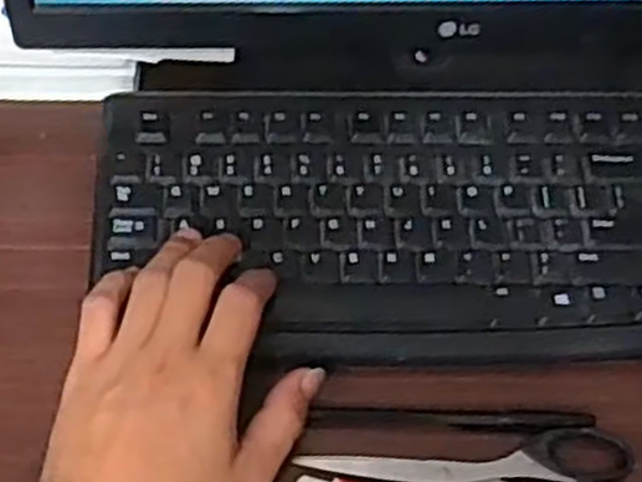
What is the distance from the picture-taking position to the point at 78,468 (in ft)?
1.244

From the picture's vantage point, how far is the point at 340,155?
19.75 inches

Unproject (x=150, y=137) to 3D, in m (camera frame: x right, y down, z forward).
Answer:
(-0.092, -0.054, 0.500)

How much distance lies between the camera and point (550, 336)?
466 millimetres

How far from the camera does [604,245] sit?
19.23 inches

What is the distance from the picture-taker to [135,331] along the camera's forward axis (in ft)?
1.328

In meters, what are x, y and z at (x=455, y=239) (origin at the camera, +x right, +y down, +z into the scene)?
(0.066, 0.001, 0.483)

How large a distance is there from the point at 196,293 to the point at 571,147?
8.93 inches

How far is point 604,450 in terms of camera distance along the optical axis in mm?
442

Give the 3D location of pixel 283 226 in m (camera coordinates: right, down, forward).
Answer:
(-0.020, -0.006, 0.480)

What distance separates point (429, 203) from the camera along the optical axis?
1.615ft

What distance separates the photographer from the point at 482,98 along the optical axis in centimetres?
52.3

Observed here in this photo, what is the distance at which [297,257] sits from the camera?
0.472m

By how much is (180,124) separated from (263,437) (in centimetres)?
18.6
